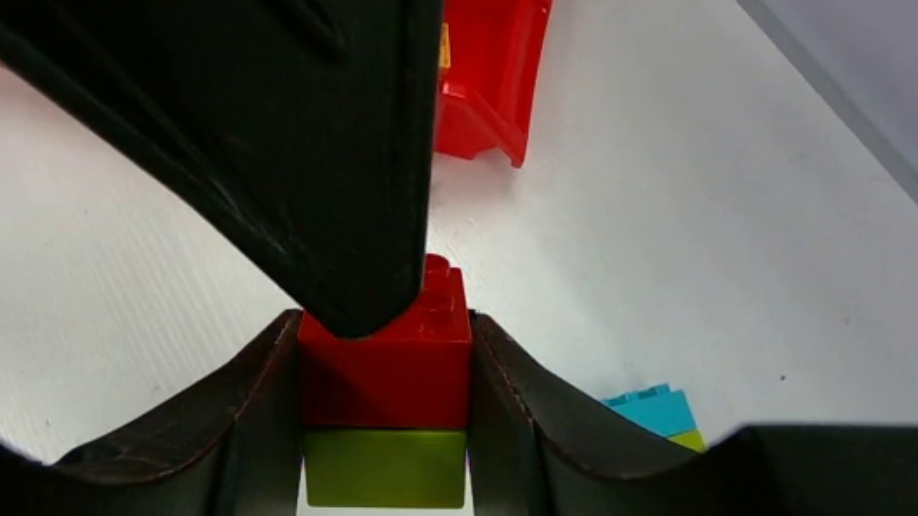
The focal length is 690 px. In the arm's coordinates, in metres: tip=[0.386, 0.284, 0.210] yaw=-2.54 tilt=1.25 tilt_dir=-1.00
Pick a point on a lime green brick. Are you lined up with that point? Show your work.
Lime green brick: pixel (357, 468)
Where the gripper would land if lowered straight down: (383, 325)
Error right in the image ≈ -0.006 m
Error up in the image ≈ -0.030 m
Image right, in the arm's axes = (cos(yaw), sin(yaw)) = (cos(-2.54), sin(-2.54)) = (-0.824, -0.566)
Image up, in the arm's axes = (-sin(yaw), cos(yaw)) = (0.566, -0.824)
Move = error right · image right + error up · image up = -0.006 · (-0.824, -0.566) + (-0.030) · (0.566, -0.824) = (-0.012, 0.028) m
Goal = tip + move = (0.386, 0.284) + (-0.012, 0.028) = (0.374, 0.312) m
Distance to move = √((-0.012)² + 0.028²) = 0.030 m
Lined up (within 0.02 m)? 0.030 ≥ 0.02, so no
